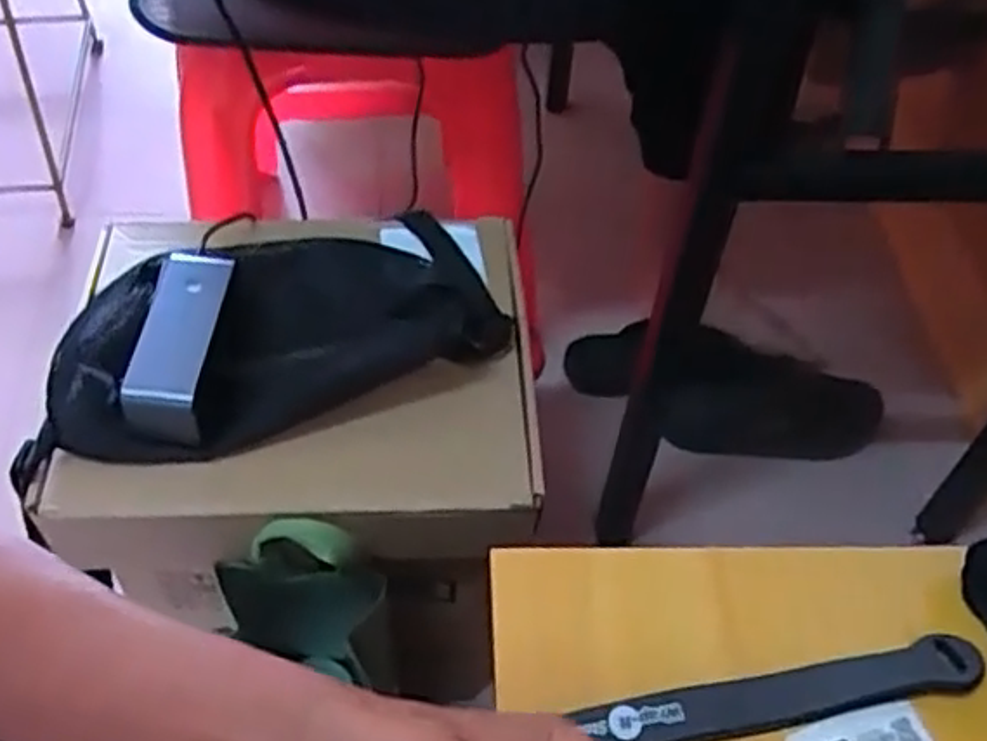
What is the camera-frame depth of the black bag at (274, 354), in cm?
67.2
